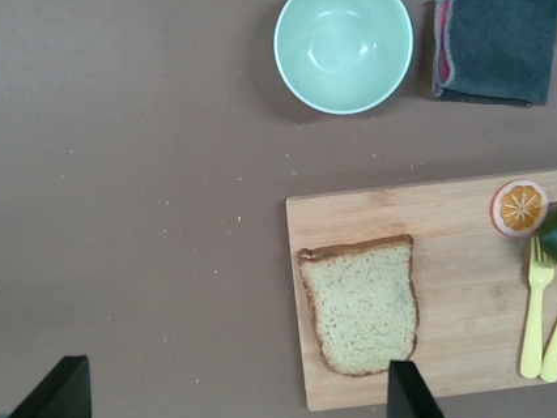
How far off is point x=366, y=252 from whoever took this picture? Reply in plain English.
About 496 millimeters from the camera.
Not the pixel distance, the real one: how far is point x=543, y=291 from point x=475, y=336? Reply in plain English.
Around 84 millimeters.
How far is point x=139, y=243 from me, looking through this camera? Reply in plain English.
521 millimeters or so.
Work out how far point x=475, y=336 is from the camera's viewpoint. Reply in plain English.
Somewhere near 543 millimeters.
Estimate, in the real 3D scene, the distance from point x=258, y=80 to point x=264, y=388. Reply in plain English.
I get 332 millimeters.
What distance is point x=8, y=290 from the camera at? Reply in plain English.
530 millimeters or so.
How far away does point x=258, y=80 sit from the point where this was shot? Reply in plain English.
It's roughly 485 millimeters from the lens.
